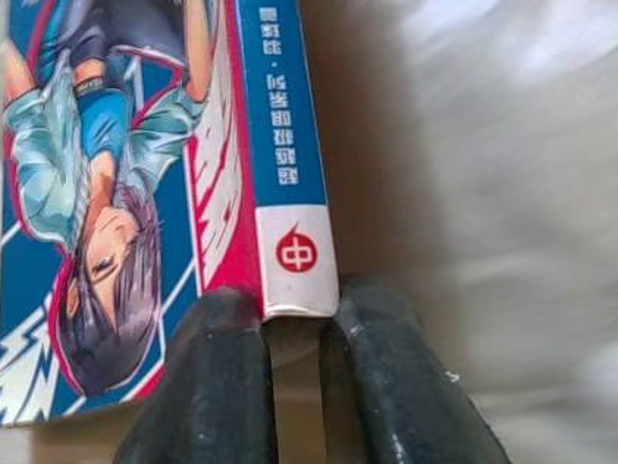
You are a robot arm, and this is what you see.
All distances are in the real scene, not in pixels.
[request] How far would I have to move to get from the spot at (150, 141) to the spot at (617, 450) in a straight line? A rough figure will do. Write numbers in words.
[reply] thirteen centimetres
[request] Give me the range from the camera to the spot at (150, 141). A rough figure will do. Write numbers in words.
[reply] sixteen centimetres
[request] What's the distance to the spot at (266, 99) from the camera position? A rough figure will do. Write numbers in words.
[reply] ten centimetres
